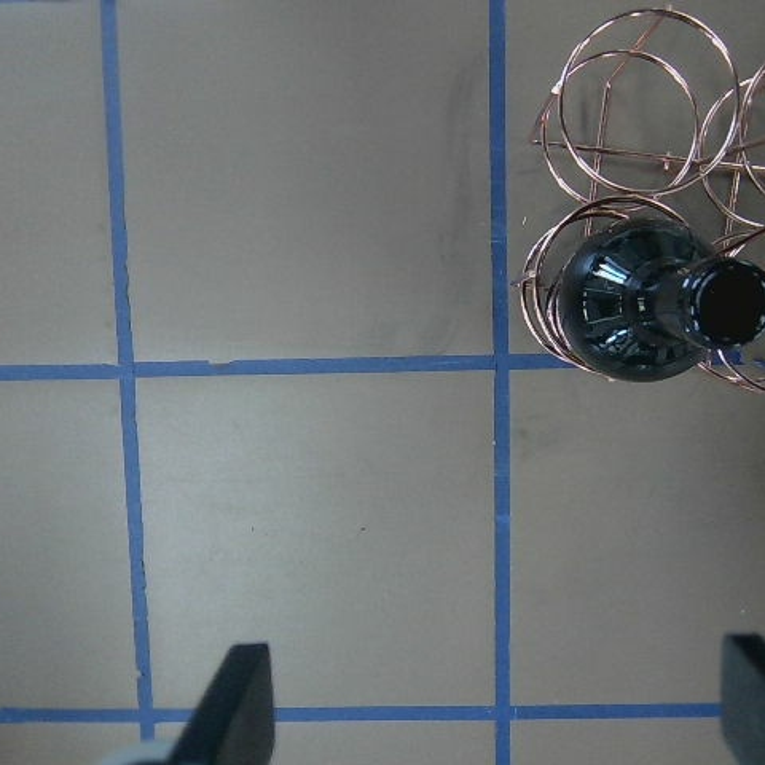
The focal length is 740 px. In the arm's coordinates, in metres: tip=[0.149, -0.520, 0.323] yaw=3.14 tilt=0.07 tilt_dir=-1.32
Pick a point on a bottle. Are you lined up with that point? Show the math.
Bottle: pixel (647, 298)
Where the gripper would land: (466, 450)
Error right in the image ≈ 0.066 m
Error up in the image ≈ 0.082 m
Image right, in the arm's axes = (cos(yaw), sin(yaw)) = (cos(3.14), sin(3.14)) = (-1.000, 0.002)
Image up, in the arm's axes = (-sin(yaw), cos(yaw)) = (-0.002, -1.000)
Move = error right · image right + error up · image up = 0.066 · (-1.000, 0.002) + 0.082 · (-0.002, -1.000) = (-0.066, -0.082) m
New position = tip + move = (0.149, -0.520) + (-0.066, -0.082) = (0.083, -0.602) m
Length of the move = √((-0.066)² + (-0.082)²) = 0.105 m
Lined up (within 0.02 m)? 0.105 ≥ 0.02, so no
